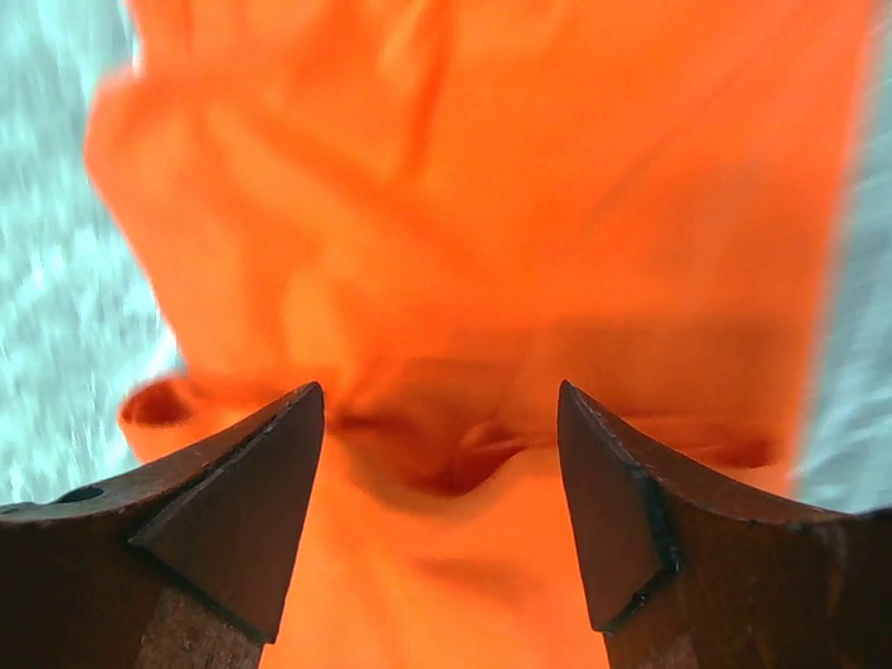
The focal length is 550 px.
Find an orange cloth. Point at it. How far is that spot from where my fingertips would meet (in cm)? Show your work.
Where the fingertips would meet: at (437, 399), depth ≈ 14.9 cm
Orange cloth: at (438, 209), depth ≈ 18.0 cm
Ahead = object depth - fingertip depth = 18.0 - 14.9 = 3.1 cm
Right of the fingertips ≈ -0.1 cm
Down from the fingertips ≈ -5.8 cm
Distance = √(ahead² + right² + down²) = √(3.1² + (-0.1)² + (-5.8)²) = 6.6 cm
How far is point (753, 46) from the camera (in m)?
0.167
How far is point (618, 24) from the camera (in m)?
0.168
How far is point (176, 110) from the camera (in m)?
0.179
